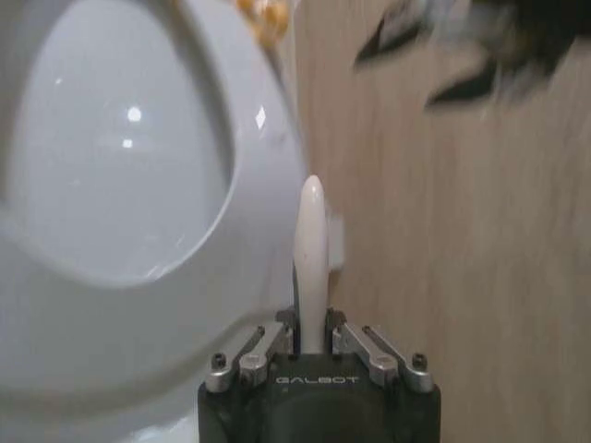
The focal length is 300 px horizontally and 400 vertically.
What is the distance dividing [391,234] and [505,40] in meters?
0.419

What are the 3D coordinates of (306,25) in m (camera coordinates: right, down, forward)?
(0.026, -0.429, 0.855)

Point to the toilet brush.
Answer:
(311,250)

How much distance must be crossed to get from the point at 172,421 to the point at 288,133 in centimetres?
25.5

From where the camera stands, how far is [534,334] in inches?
16.01

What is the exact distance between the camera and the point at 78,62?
309 mm

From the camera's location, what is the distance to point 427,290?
21.04 inches

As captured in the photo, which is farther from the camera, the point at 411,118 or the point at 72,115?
the point at 411,118

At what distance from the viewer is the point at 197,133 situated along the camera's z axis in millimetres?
352

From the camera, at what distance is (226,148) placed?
349mm

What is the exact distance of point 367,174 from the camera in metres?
0.657

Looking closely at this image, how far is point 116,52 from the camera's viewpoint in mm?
333

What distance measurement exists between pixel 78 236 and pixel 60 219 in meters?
0.018

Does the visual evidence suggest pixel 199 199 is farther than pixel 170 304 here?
Yes

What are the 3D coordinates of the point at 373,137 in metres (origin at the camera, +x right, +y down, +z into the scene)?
(0.166, -0.143, 0.648)

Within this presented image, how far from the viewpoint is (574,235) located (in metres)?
0.377

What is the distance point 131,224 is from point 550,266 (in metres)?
0.514

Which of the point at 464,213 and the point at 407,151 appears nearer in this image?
the point at 464,213
